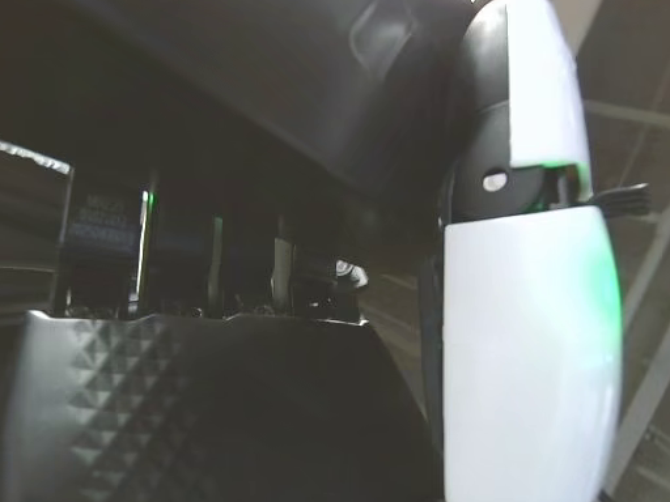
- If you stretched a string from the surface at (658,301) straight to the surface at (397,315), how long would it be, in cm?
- Straight line: 122.6 cm.
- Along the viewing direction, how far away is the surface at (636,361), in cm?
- That's 194.8 cm.
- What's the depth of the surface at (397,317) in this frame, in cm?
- It's 187.7 cm away.
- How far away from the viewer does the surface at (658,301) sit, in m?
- It's roughly 1.945 m from the lens.
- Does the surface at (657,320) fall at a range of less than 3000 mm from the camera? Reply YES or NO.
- YES
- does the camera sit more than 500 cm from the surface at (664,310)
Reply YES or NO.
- NO
